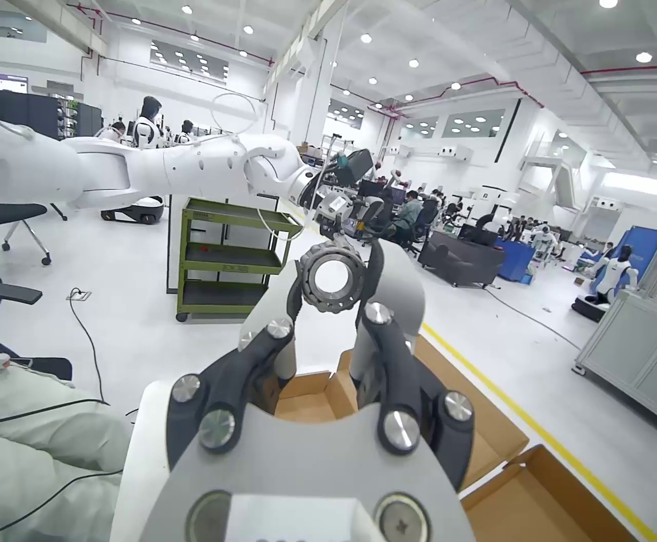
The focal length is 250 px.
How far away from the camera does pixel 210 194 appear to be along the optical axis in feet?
1.539

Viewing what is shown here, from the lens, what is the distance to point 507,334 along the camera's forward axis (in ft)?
7.956

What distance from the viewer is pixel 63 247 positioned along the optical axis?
2.087m

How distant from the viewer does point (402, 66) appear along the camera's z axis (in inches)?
194.09

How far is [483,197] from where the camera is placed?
3500mm

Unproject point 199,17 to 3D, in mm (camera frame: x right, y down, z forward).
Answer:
(-2627, -5287, 4972)

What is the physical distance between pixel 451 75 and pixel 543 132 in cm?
220.2

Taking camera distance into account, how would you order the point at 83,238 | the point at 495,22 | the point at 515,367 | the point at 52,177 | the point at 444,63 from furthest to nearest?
the point at 444,63 → the point at 495,22 → the point at 83,238 → the point at 515,367 → the point at 52,177

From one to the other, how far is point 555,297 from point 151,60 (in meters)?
9.767

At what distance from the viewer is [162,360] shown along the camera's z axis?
4.286 feet

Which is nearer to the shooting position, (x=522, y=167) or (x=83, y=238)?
(x=83, y=238)

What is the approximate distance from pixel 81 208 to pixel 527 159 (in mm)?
6657

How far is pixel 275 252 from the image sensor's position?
1.893m

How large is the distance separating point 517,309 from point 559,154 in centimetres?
403.1

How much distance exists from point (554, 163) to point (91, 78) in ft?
34.044

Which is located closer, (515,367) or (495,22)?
(515,367)

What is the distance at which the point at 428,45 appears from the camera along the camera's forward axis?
156.95 inches

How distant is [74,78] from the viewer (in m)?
5.056

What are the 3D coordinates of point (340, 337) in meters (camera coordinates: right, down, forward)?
(0.138, 0.554, 1.744)

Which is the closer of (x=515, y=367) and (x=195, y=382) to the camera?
(x=195, y=382)

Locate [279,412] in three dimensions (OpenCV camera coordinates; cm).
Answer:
(-9.4, 34.8, 54.9)

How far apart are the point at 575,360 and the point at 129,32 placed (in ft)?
31.935

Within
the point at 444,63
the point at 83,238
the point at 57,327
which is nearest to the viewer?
the point at 57,327
